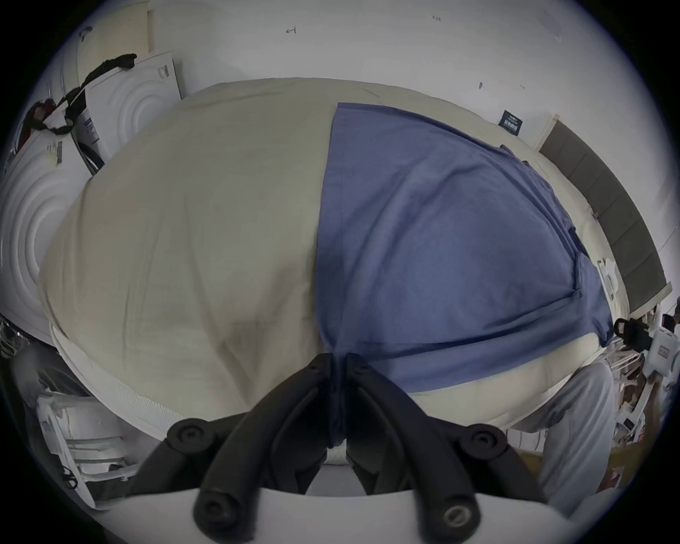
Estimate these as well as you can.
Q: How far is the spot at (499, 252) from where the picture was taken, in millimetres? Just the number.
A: 191
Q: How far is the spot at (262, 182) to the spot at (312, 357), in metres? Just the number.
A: 0.184
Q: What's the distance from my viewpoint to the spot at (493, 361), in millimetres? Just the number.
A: 138
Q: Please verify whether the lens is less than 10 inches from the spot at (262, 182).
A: Yes.
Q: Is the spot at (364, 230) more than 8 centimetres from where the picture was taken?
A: Yes.
